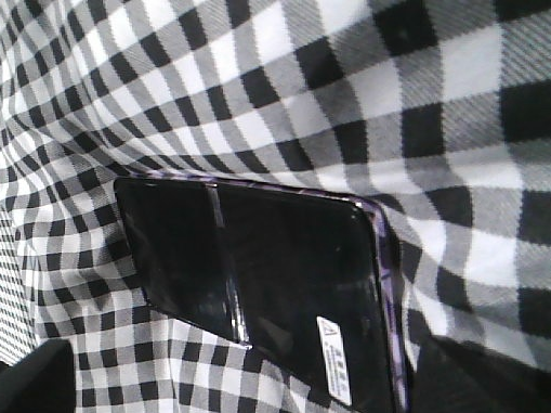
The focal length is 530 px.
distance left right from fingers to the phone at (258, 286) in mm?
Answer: 5 millimeters right
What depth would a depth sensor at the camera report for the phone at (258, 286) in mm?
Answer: 191 millimeters
